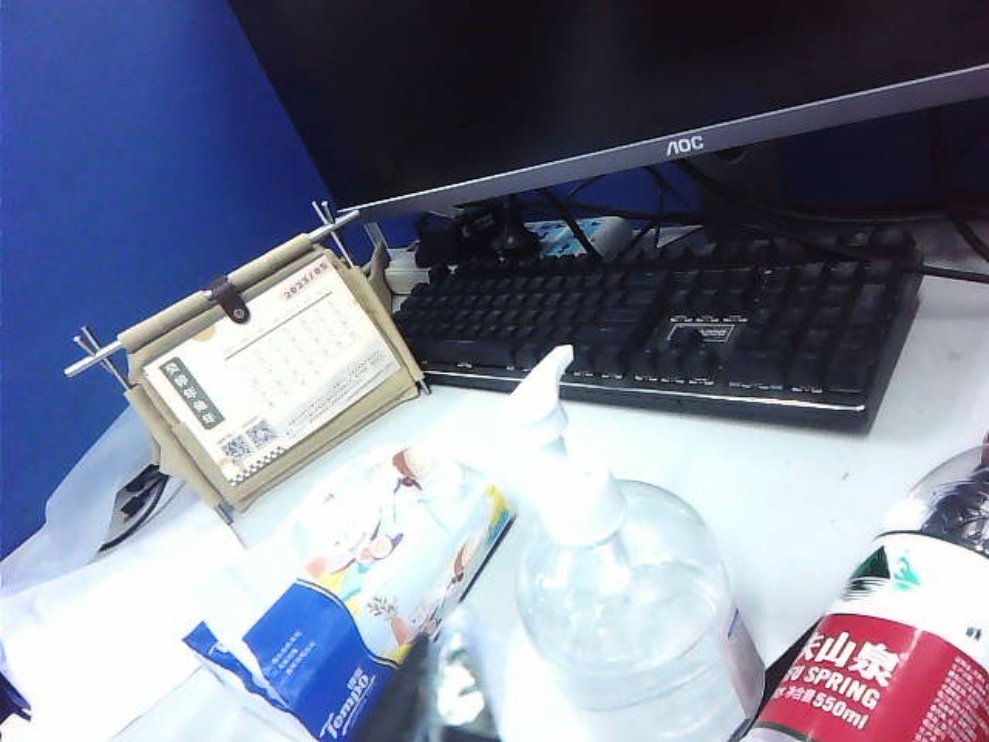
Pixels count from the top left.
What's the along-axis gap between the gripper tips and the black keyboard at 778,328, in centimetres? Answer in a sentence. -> The fingertips would come level with the black keyboard at 778,328 after a forward move of 30.1 cm.
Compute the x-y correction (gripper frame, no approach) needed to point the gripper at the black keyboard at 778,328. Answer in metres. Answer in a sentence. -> In the tool frame, pointing the fingers straight at the black keyboard at 778,328 calls for a shift of 0.161 m right and 0.111 m down.
